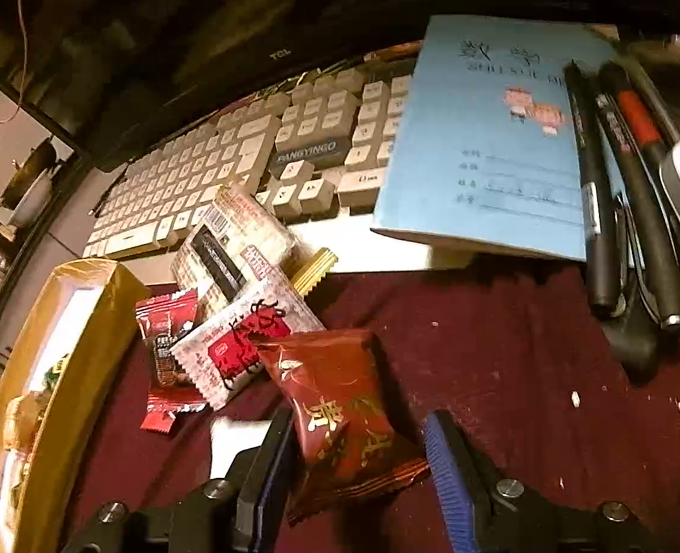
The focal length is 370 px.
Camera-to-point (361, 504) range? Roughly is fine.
113 mm.

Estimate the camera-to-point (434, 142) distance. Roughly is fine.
152 mm.

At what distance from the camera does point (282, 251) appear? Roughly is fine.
169 mm.

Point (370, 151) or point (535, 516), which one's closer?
Point (535, 516).

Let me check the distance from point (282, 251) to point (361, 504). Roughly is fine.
112 mm.

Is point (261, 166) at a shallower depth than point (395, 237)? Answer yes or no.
No.

